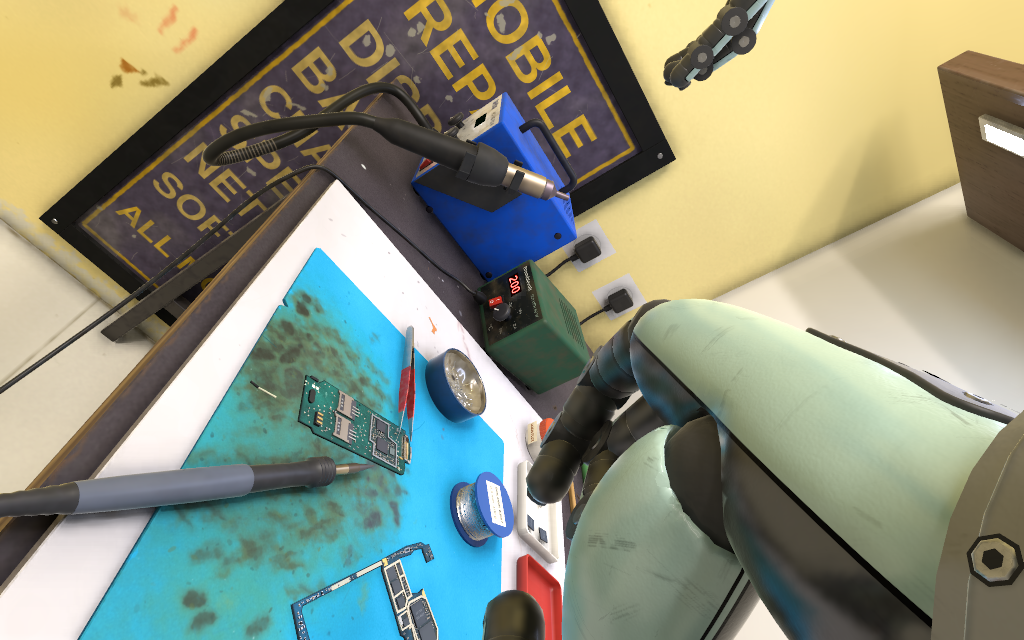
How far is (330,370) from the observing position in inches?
15.05

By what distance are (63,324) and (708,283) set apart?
1.189 metres

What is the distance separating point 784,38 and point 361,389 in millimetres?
800

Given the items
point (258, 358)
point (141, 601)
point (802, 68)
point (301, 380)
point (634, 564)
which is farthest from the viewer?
point (802, 68)

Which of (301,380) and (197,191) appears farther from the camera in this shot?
(197,191)

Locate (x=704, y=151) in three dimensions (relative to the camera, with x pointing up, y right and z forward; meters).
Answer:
(0.275, 0.315, 0.910)

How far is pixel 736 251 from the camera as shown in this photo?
1013 millimetres

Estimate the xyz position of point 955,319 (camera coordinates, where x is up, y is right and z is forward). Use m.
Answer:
(0.001, 0.606, 0.761)

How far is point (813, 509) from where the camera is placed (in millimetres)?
62

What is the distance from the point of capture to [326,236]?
458mm

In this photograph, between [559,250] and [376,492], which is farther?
[559,250]

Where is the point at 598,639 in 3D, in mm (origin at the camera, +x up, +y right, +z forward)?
(-52, 14, 90)

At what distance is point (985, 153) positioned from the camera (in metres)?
0.741

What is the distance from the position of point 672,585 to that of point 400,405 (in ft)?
1.199

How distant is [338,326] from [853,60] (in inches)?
33.69

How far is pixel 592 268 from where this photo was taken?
1.038 metres

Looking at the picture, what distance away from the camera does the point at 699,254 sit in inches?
40.07

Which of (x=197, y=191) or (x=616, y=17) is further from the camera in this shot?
(x=197, y=191)

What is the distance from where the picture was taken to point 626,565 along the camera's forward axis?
8.6 centimetres

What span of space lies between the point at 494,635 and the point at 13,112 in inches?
46.17

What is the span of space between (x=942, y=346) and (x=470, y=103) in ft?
2.455

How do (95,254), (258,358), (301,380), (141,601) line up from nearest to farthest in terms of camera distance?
(141,601), (258,358), (301,380), (95,254)

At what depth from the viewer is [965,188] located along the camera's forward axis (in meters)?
0.833
